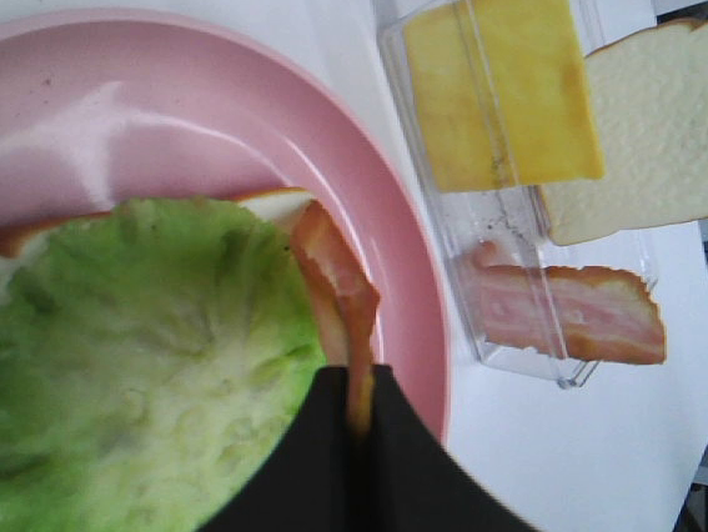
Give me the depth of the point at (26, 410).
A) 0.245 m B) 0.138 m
B) 0.138 m
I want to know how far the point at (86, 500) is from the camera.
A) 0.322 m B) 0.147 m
B) 0.147 m
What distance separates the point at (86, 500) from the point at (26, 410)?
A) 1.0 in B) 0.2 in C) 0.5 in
A) 1.0 in
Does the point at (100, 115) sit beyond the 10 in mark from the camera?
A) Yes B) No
B) No
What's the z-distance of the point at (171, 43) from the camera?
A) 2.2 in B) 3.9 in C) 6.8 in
C) 6.8 in
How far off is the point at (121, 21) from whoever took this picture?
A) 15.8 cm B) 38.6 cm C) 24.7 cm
A) 15.8 cm
